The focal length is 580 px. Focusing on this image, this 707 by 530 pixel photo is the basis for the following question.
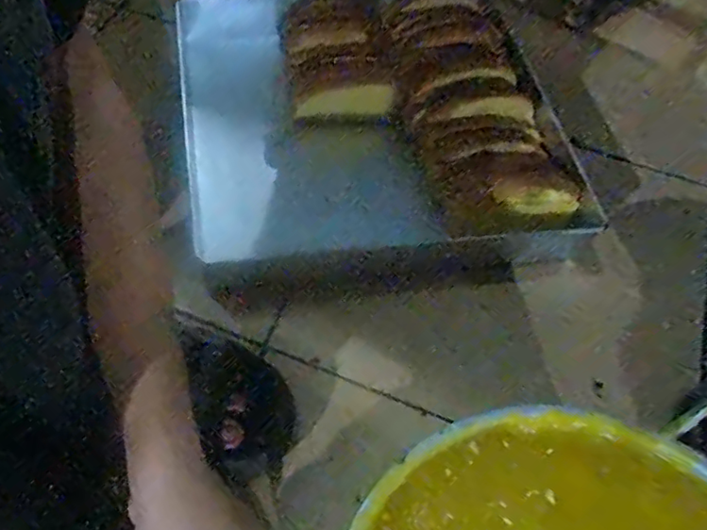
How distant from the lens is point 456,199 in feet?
2.317

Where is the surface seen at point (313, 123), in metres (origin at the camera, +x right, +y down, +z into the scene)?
(-0.055, -0.182, 0.760)

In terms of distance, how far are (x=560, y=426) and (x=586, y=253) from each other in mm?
342

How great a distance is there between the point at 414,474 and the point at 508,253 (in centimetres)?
36.3

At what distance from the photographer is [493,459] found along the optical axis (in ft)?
1.170

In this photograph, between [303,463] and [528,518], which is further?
[303,463]

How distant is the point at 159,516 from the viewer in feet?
0.899

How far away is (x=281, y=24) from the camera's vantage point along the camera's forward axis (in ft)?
2.678

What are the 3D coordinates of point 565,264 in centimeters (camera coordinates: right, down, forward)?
(23.1, 0.1, 68.6)

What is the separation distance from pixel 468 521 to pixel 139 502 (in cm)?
18.4

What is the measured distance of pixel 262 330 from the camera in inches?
22.70

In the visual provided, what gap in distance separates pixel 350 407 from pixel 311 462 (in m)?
0.064

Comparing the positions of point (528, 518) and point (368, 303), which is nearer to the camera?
point (528, 518)

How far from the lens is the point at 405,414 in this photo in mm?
548

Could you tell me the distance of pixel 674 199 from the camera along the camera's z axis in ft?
2.327

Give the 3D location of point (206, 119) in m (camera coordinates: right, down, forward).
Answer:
(-0.181, -0.176, 0.698)

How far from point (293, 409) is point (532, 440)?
0.752ft

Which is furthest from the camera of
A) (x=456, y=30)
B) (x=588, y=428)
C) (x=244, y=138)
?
(x=456, y=30)

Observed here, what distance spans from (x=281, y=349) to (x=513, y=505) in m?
0.281

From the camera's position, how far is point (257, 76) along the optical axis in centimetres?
81.2

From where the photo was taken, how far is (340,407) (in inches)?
21.07

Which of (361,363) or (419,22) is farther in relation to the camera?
(419,22)

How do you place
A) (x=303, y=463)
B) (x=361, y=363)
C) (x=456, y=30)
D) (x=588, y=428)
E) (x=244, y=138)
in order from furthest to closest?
1. (x=456, y=30)
2. (x=244, y=138)
3. (x=361, y=363)
4. (x=303, y=463)
5. (x=588, y=428)
